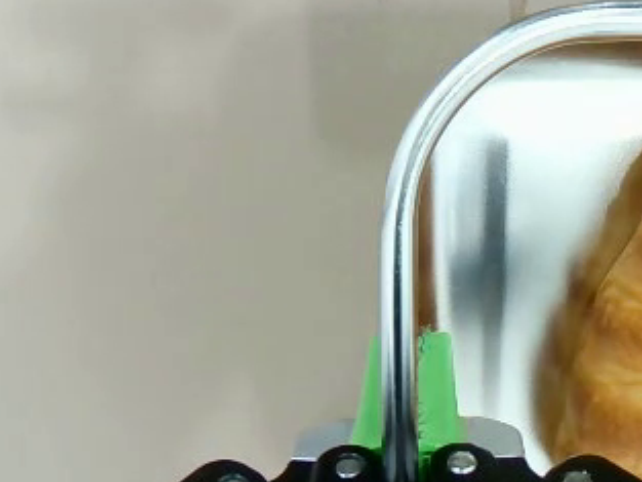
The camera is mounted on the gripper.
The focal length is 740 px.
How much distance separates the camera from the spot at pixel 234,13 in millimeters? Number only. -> 276
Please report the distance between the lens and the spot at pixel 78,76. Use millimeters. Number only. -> 280
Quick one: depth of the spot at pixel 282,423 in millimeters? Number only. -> 310
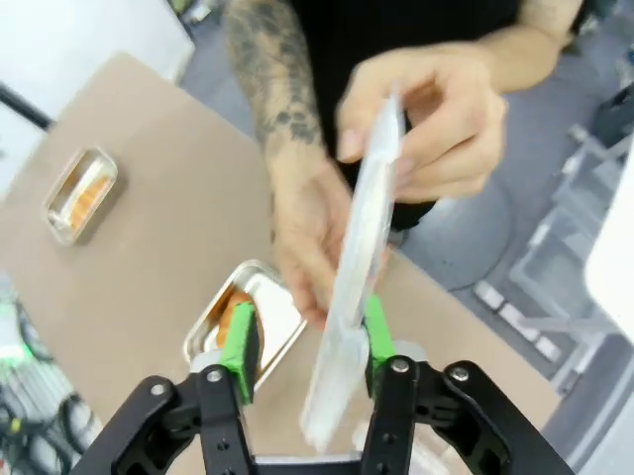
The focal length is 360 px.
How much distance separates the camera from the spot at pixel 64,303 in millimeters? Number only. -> 595
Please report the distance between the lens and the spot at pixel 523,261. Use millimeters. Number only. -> 1324
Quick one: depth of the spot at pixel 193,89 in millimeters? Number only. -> 1621
